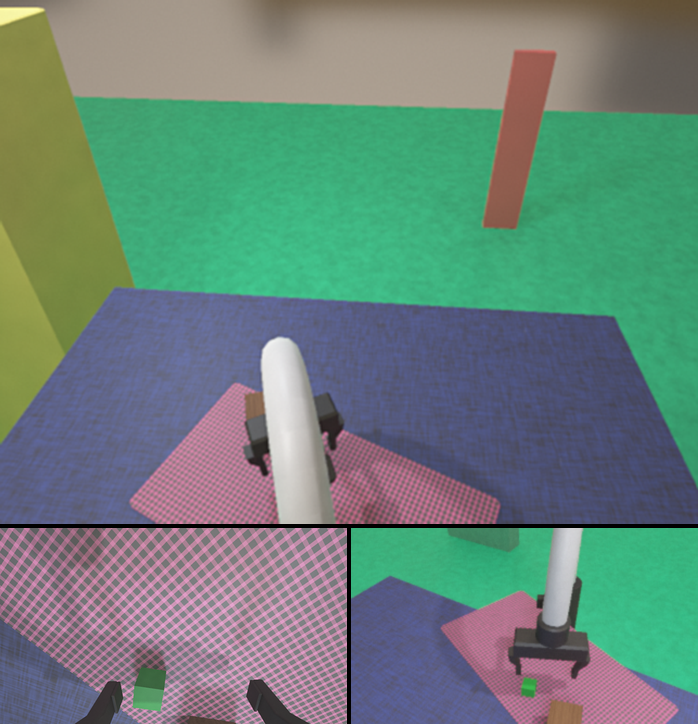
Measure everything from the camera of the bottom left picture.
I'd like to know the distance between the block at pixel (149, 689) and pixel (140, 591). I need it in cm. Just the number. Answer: 9.1
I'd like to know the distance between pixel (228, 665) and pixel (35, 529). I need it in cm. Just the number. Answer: 21.2
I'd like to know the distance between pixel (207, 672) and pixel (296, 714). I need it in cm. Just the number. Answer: 12.9
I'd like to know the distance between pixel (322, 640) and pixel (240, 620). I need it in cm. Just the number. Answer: 8.5
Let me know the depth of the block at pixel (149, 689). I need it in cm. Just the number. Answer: 14.3
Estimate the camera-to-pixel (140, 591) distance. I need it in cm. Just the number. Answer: 13.7
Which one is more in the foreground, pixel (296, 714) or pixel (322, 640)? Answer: pixel (322, 640)
